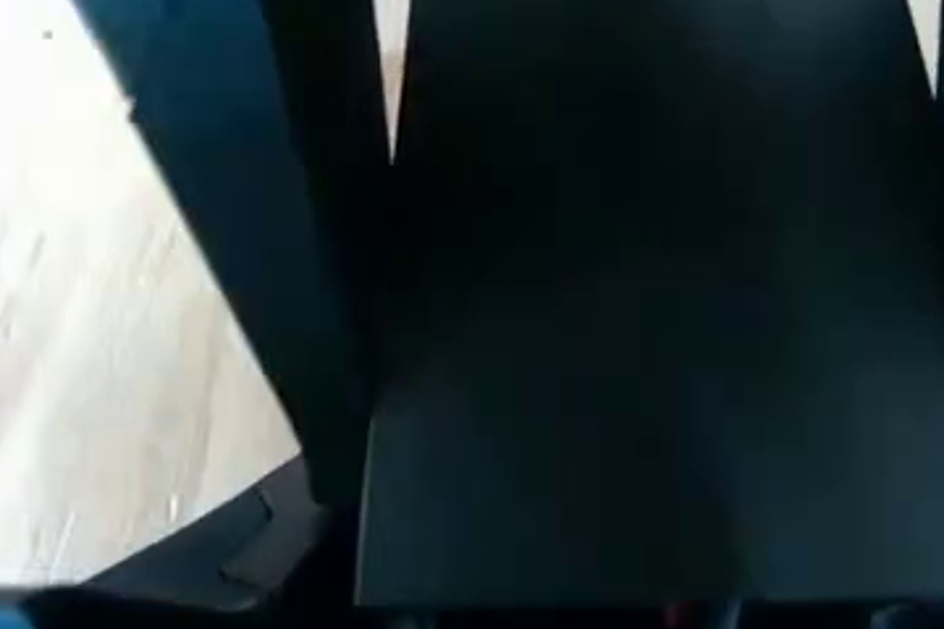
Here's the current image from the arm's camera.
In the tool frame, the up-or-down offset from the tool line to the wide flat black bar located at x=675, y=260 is 3.0 centimeters up.
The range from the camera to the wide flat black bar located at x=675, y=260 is 7.6 centimeters.
